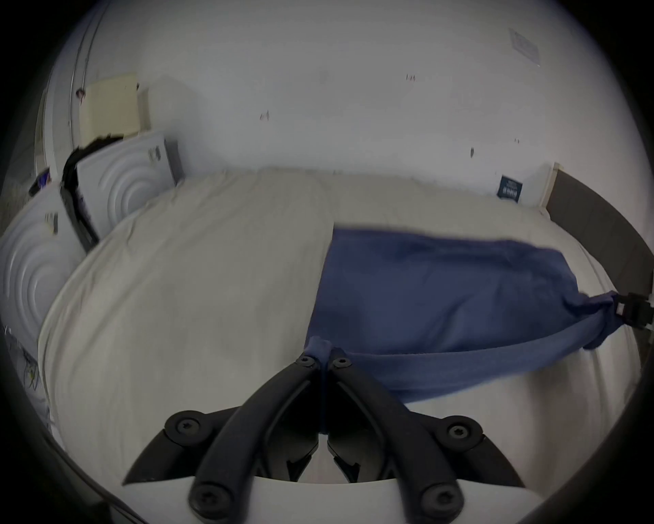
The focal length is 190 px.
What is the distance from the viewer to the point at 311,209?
43.8cm

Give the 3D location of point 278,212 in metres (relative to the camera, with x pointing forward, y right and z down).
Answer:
(0.430, -0.112, -0.116)

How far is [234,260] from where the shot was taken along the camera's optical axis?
30.1 centimetres

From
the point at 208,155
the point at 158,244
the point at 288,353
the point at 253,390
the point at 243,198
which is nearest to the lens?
the point at 253,390

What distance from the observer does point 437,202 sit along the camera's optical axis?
0.530 meters

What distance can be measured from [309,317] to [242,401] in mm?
123

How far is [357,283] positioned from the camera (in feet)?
0.836

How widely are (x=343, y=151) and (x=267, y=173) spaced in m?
0.364

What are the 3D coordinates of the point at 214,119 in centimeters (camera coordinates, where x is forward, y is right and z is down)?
(73.1, -59.9, -76.5)

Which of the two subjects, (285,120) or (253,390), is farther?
(285,120)

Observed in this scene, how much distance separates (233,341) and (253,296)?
6.9cm

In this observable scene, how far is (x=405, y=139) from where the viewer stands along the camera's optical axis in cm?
71.3

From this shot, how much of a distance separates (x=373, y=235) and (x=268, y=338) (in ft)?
0.751

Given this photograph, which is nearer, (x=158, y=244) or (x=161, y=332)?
(x=161, y=332)

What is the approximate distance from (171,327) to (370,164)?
3.036ft

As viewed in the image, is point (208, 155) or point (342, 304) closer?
point (342, 304)

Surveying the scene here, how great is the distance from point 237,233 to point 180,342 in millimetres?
239

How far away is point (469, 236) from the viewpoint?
38.0cm

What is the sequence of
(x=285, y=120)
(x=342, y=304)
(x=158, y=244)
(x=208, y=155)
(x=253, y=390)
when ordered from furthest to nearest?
(x=208, y=155)
(x=285, y=120)
(x=158, y=244)
(x=342, y=304)
(x=253, y=390)

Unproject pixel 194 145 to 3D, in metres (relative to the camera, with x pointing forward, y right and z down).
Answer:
(0.832, -0.783, -0.691)

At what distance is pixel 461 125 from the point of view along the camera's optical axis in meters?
0.596

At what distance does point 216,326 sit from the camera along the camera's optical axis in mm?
209

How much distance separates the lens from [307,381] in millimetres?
75
